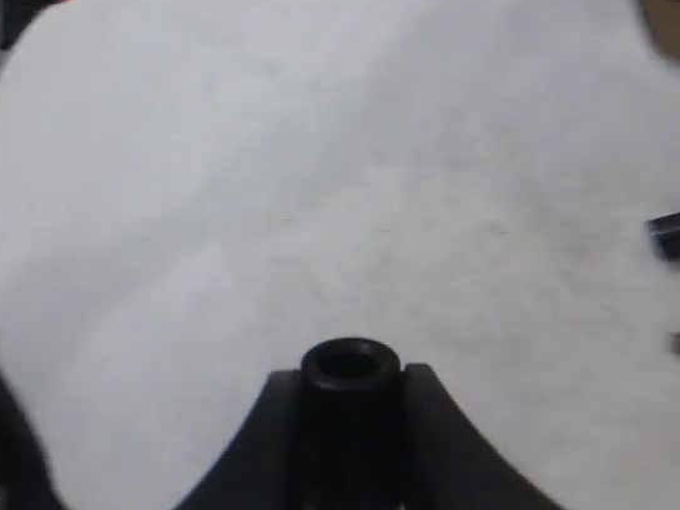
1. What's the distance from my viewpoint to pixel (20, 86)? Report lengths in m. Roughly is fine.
0.54m
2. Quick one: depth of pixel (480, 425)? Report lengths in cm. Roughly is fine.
28cm
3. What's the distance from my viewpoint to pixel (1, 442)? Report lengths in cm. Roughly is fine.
42cm
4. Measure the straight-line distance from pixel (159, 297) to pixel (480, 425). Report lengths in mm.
216mm
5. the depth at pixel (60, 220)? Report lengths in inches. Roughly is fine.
18in
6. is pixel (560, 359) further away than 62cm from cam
no
